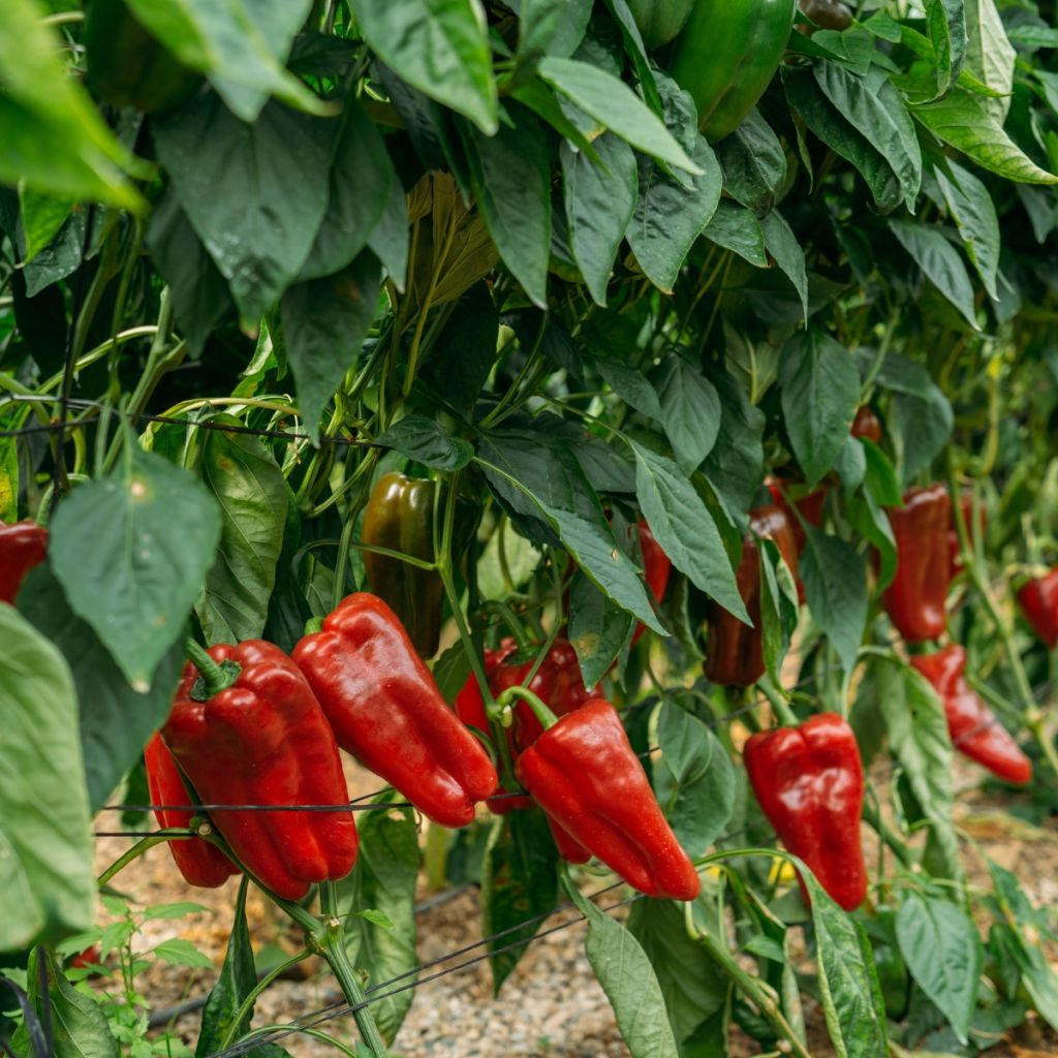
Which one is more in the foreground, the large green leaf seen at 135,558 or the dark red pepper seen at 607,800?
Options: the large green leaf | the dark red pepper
the large green leaf
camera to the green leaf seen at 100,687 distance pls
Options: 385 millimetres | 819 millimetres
819 millimetres
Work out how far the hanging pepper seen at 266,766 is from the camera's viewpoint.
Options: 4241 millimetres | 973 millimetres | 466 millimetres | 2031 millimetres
973 millimetres
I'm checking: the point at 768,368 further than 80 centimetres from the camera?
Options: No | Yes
Yes
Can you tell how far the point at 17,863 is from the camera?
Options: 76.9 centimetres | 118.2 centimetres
76.9 centimetres
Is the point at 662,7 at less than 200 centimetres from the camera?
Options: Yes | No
Yes
